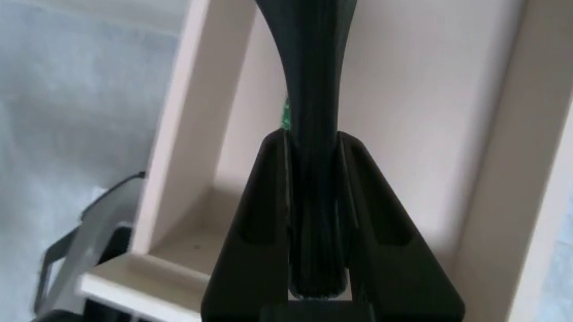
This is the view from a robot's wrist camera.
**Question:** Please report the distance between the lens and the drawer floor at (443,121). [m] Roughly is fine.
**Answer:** 0.42 m

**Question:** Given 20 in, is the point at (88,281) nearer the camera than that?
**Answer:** yes

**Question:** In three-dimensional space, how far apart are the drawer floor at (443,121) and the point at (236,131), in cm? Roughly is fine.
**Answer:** 27 cm

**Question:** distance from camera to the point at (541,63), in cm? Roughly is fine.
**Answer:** 33 cm

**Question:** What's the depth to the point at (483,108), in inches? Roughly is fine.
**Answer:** 16 in

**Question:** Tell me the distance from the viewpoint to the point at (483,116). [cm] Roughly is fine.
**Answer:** 41 cm

